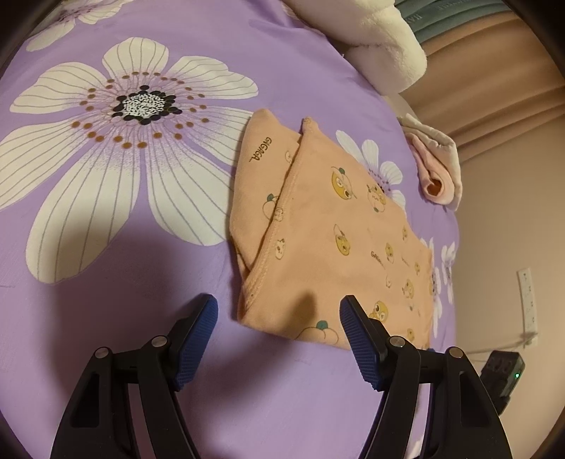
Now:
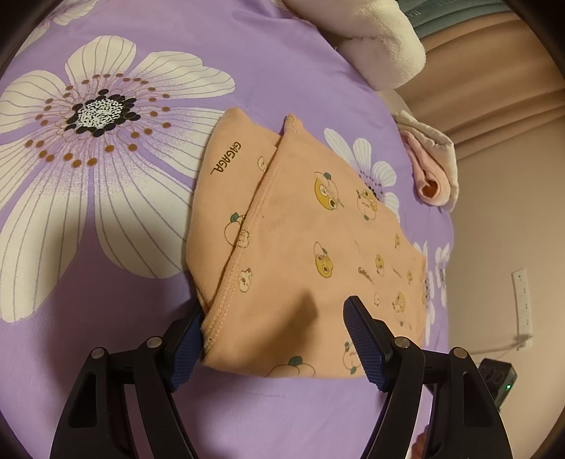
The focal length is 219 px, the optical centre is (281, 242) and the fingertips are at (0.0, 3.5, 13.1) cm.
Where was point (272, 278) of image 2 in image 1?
[302, 249]
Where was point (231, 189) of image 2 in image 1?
[266, 174]
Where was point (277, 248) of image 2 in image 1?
[305, 225]
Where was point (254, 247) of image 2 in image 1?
[287, 222]
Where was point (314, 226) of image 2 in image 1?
[333, 211]
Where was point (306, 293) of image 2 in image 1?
[329, 266]
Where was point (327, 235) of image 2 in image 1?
[344, 220]
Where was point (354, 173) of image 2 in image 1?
[363, 170]
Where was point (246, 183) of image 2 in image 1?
[277, 171]
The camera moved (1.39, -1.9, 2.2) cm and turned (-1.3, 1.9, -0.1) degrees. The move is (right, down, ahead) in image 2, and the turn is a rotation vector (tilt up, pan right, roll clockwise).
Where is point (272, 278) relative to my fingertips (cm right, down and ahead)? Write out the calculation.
In image 1: (302, 249)
Lens distortion: small
With the camera's turn undone = (302, 249) rotated by (1.3, -1.9, 0.1) degrees = (295, 244)
Disparity in y = 244 - 278 = -34 px
Pixels from centre = 244 - 242 = 2 px
Depth = (focal length * move down - pixels from centre * move ahead) / disparity = (219 * (-1.9) - 2 * 2.2) / (-34) = (-416.1 - 4.4) / (-34) = -420.5 / (-34) = 12.4 cm
Right of the camera = (x - centre x) * depth / focal length = (272 - 281) * 12.4 / 219 = -0.5 cm
Down from the camera = (y - centre y) * depth / focal length = (278 - 242) * 12.4 / 219 = 2.0 cm
From the fingertips = (right, down, depth) - fingertips = (-0.5, 2.0, 12.4) - (0.0, 3.5, 13.1) = (-0.5, -1.5, -0.7) cm
Between the fingers? maybe
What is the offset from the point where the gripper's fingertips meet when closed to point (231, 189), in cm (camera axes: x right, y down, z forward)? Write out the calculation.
In image 1: (266, 174)
Lens distortion: small
With the camera's turn undone = (266, 174) rotated by (1.3, -1.9, 0.1) degrees = (259, 168)
Disparity in x = 259 - 231 = 28 px
Pixels from centre = 259 - 281 = -22 px
Depth = (focal length * move right - pixels from centre * move ahead) / disparity = (219 * 1.39 - (-22) * 2.2) / 28 = (304.41 - (-48.4)) / 28 = 352.81 / 28 = 12.6 cm
Right of the camera: about -3.0 cm
Down from the camera: about -3.2 cm
From the fingertips = (right, down, depth) - fingertips = (-3.0, -3.2, 12.6) - (0.0, 3.5, 13.1) = (-3.0, -6.7, -0.5) cm
Between the fingers? no
